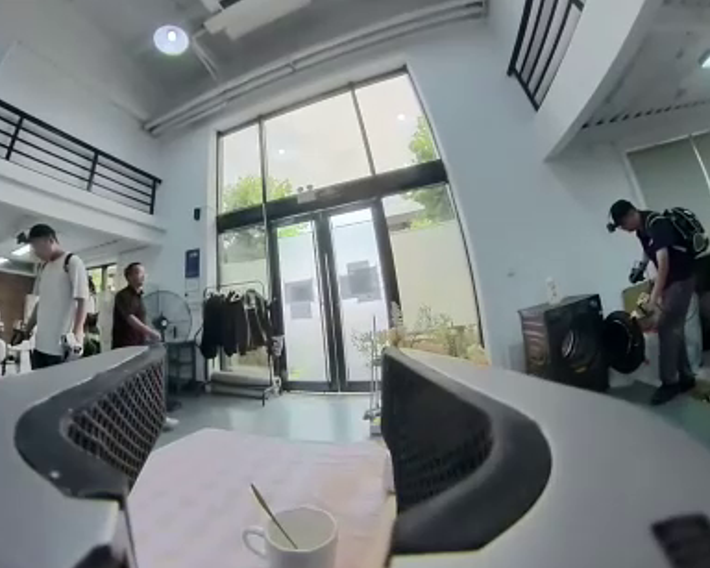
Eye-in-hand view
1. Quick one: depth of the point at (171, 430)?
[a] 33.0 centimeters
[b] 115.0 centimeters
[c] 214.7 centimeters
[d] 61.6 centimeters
[c] 214.7 centimeters
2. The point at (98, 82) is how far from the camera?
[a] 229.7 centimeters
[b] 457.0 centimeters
[a] 229.7 centimeters
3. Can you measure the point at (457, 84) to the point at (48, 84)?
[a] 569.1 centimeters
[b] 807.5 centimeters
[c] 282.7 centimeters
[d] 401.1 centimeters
[a] 569.1 centimeters
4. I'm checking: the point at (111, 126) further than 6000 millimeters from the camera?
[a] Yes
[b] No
[b] No
